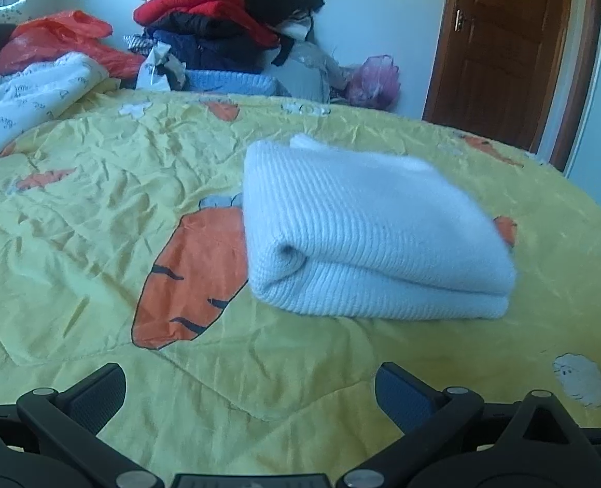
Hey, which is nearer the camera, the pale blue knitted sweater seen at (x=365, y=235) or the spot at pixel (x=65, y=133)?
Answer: That would be the pale blue knitted sweater seen at (x=365, y=235).
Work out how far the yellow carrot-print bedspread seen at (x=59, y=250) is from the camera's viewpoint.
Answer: Approximately 0.290 metres.
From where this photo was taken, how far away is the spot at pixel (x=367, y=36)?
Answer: Roughly 2.159 metres from the viewpoint.
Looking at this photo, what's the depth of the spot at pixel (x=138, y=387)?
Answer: Maybe 0.206 metres.
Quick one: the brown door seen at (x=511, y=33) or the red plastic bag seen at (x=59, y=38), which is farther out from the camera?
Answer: The brown door, it's more distant.
